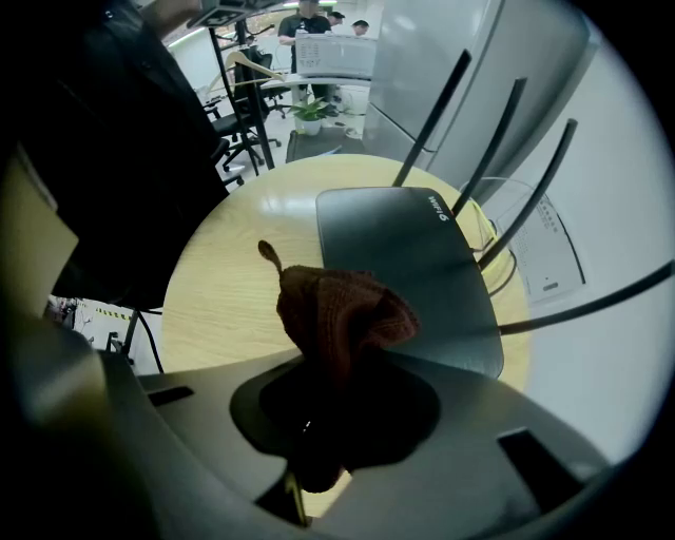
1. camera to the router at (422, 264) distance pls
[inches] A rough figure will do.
6 in
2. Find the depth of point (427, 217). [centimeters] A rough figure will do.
17 cm
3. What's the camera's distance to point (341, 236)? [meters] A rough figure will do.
0.16 m
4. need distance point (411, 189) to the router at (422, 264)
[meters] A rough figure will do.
0.11 m
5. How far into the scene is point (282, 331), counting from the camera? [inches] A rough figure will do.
6 in
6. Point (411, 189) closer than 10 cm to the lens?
No
